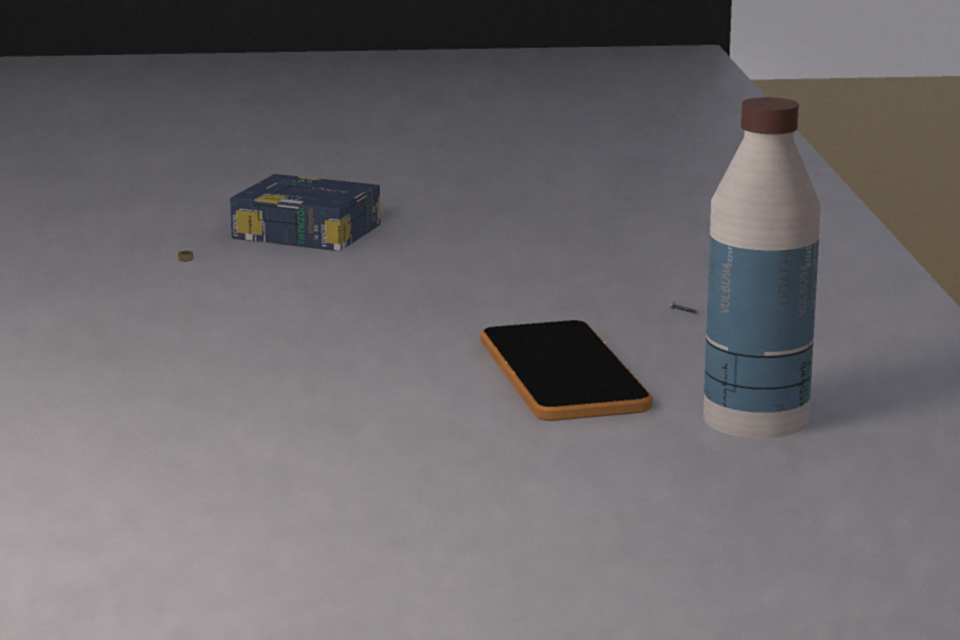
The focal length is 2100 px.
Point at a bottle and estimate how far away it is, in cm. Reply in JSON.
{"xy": [762, 281], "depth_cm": 111.2}
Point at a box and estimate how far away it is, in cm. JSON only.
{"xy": [305, 212], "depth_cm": 146.5}
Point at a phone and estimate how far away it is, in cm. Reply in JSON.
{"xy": [565, 370], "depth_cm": 121.7}
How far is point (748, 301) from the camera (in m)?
1.12
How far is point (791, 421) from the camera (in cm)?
114.3
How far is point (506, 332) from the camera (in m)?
1.28
